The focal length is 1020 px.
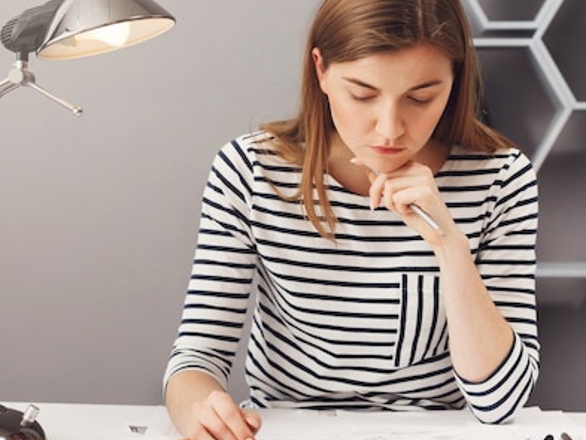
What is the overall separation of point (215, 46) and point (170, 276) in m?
0.57

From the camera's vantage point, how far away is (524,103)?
251cm

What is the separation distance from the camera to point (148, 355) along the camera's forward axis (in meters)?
2.56

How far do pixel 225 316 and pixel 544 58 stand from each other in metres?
1.18

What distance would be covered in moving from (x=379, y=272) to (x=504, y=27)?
3.29 feet

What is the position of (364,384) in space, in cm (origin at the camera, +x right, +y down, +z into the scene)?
(10, 24, 149)

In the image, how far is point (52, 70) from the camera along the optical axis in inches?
98.5

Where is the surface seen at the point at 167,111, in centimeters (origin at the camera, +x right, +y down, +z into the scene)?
(-30, -26, 250)

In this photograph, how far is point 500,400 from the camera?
131cm

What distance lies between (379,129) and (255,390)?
0.51m

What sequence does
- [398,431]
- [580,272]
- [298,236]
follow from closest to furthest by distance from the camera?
[398,431] → [298,236] → [580,272]

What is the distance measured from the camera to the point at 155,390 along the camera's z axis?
2570mm

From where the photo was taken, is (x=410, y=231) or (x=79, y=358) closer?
(x=410, y=231)

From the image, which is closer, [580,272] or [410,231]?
[410,231]

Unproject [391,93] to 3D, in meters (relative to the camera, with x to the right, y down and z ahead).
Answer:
(0.13, -0.16, 1.31)

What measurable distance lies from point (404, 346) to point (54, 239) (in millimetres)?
1299

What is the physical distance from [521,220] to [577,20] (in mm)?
1152

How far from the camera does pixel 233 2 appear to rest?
2.49 m

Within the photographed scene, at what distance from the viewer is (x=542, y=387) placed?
2.59m

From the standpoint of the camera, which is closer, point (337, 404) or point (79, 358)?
point (337, 404)

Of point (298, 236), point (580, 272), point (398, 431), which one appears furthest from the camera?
point (580, 272)

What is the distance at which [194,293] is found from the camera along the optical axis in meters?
1.45

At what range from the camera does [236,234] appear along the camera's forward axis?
1.49 metres
